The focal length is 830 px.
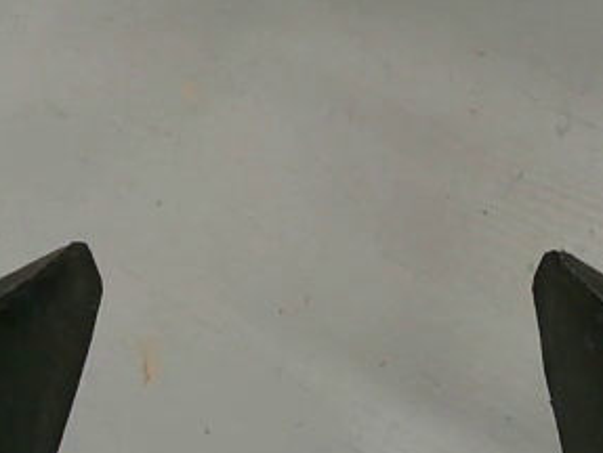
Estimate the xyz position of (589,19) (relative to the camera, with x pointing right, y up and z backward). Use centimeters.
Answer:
(10.0, 7.2, -27.7)

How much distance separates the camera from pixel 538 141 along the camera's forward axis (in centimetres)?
27.6

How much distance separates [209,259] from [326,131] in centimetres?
6.4

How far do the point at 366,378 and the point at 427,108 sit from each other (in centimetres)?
9.7

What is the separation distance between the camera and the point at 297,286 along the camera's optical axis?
29.6 centimetres

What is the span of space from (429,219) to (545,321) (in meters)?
0.140

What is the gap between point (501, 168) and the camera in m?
0.279

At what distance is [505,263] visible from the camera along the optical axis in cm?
27.4

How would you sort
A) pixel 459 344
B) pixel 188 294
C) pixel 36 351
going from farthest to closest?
pixel 188 294 > pixel 459 344 > pixel 36 351

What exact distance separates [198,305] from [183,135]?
0.216ft

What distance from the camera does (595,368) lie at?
0.116 metres

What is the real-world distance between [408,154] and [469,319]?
6.2cm

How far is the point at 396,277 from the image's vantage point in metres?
0.285

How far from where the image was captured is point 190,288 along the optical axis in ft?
1.014

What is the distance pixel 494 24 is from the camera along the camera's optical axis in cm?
28.7

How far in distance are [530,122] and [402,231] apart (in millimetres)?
58

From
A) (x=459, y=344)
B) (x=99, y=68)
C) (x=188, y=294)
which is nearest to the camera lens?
(x=459, y=344)

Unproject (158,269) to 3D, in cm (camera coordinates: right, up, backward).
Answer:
(-5.3, -1.6, -31.4)

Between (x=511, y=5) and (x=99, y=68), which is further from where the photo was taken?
(x=99, y=68)

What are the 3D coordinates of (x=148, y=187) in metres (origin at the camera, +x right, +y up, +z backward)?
(-0.059, 0.015, -0.321)

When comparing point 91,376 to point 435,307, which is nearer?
point 435,307

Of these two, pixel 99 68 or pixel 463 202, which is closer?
pixel 463 202

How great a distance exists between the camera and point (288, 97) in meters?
0.308
